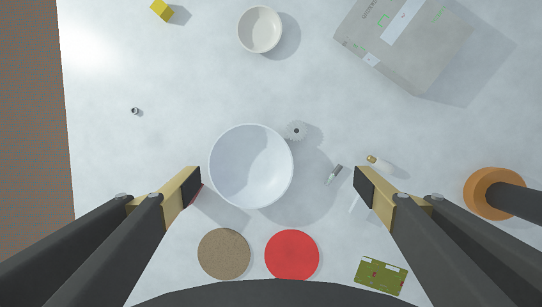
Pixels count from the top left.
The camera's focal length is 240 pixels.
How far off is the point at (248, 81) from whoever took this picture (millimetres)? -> ~436mm
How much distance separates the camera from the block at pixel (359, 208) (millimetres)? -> ~424mm
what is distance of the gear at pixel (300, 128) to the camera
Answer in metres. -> ~0.420m
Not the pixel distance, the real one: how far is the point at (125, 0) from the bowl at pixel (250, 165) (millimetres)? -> ~381mm
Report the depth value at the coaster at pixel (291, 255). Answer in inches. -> ~17.8in
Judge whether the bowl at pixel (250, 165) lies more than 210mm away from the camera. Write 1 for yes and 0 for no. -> 1
